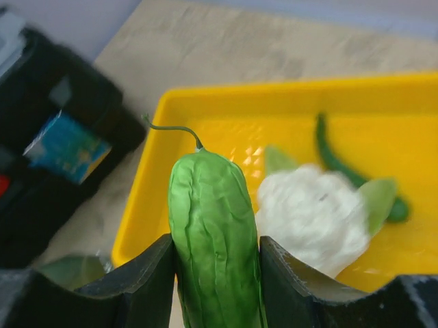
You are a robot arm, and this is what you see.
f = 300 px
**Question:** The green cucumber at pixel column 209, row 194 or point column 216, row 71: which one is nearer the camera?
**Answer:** The green cucumber at pixel column 209, row 194.

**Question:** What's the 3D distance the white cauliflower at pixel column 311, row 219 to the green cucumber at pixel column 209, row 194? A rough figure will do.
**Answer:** 16 centimeters.

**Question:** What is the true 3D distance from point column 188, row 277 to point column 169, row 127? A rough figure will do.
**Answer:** 32 centimeters.

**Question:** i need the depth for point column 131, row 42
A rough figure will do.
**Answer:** 62 centimeters.

